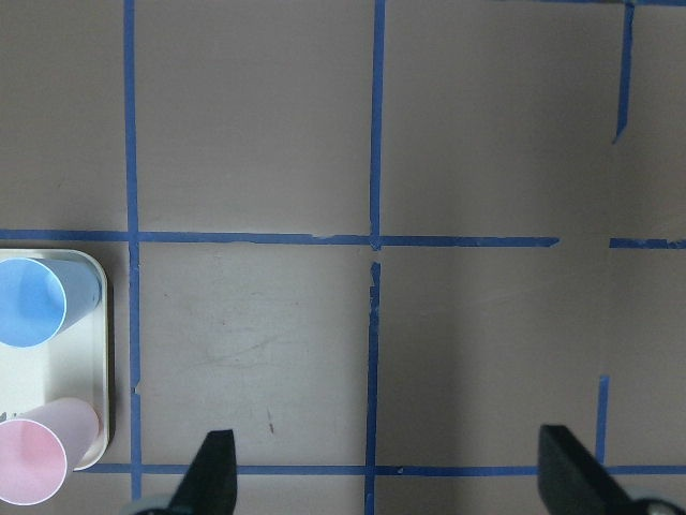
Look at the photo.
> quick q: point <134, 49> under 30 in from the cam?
yes
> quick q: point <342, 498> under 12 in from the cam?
no
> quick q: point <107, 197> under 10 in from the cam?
no
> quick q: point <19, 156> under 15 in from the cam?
no
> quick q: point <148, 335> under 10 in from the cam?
no
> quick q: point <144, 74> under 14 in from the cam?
no
